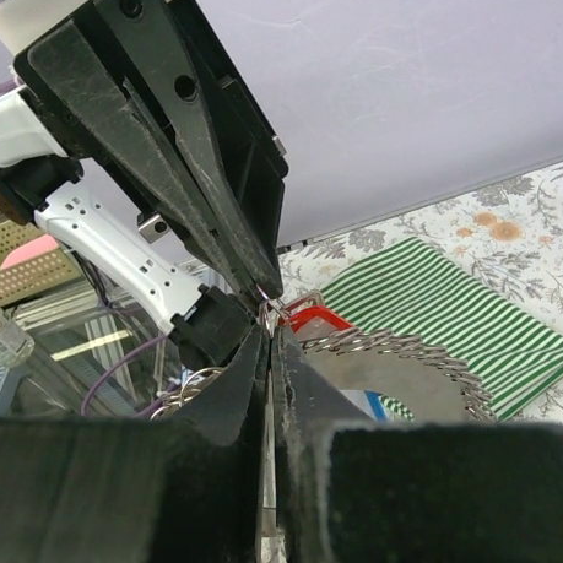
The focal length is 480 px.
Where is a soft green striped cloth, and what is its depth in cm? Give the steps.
Pixel: (406, 290)
Opposite edges: (357, 262), (545, 388)
Size in pixels = √((545 - 357)² + (388 - 262)²) = 226 px
Physical size ≈ 27.8 cm
Depth = focal length × physical size / size in pixels = 480 × 27.8 / 226 = 59.0 cm
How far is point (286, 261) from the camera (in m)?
0.781
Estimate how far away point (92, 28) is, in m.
0.168
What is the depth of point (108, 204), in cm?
78.5
